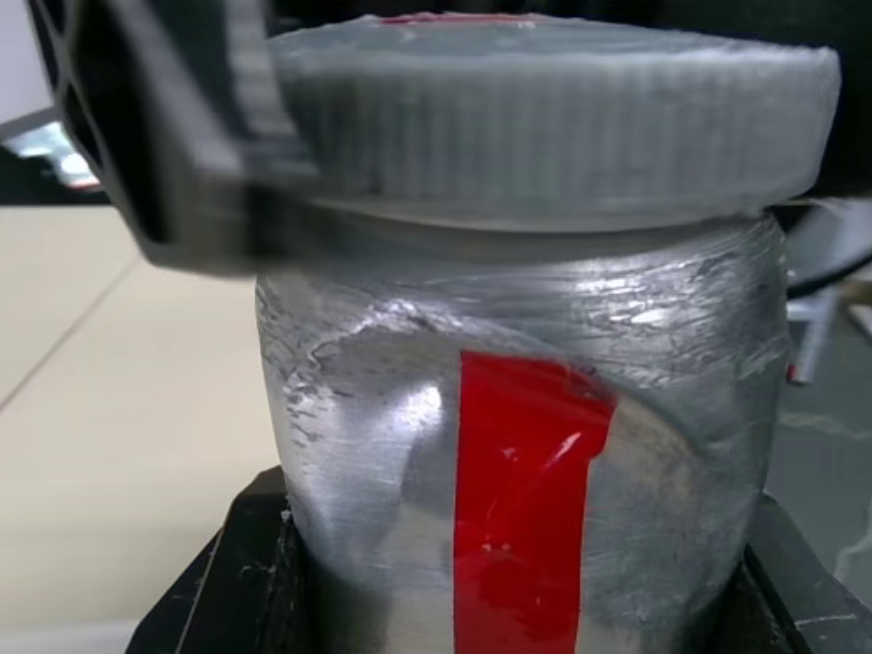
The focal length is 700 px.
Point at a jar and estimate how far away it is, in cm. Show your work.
Pixel: (515, 581)
Opposite edges: (273, 419), (768, 451)
Span in the image = sqrt((768 - 273)^2 + (451 - 419)^2) = 496 px
True span: about 4.6 cm
Distance from the camera = focal length * true span / span in the image = 700 * 4.6 / 496 = 6.5 cm
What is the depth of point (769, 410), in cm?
6.2
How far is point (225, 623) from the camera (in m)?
0.06
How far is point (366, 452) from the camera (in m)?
0.06
